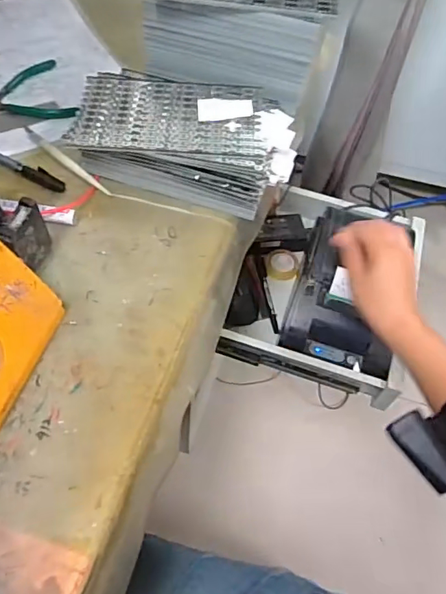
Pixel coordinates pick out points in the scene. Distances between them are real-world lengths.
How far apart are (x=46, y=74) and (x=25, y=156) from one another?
0.497 feet

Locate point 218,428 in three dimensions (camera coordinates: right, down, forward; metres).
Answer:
(-0.010, 0.310, 1.165)

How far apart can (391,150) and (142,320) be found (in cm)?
139.2

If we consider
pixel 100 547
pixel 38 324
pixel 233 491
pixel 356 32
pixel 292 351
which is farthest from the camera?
pixel 233 491

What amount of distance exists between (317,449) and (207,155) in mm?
860

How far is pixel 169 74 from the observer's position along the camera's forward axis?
59.0 cm

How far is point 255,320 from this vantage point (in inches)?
27.44

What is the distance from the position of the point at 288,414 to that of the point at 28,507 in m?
0.878

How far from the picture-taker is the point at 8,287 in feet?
1.257

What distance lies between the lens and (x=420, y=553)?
1.028m

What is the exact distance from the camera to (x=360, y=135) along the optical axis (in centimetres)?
113.8

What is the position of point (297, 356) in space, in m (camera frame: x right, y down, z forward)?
(0.095, 0.077, 0.639)

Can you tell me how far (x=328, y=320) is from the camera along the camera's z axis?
24.49 inches

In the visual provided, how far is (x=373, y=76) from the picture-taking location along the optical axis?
104.0cm

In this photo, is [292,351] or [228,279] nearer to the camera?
[228,279]

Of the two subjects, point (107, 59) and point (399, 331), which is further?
point (107, 59)

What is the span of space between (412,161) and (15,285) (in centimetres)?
146.3

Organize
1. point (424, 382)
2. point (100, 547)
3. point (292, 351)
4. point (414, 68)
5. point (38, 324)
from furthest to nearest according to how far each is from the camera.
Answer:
point (414, 68), point (292, 351), point (424, 382), point (38, 324), point (100, 547)

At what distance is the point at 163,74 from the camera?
0.591 meters

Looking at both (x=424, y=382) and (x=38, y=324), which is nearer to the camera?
(x=38, y=324)

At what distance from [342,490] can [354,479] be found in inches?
1.51

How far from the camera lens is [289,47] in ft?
1.732

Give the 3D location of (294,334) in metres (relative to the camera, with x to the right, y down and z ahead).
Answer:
(0.090, 0.048, 0.628)
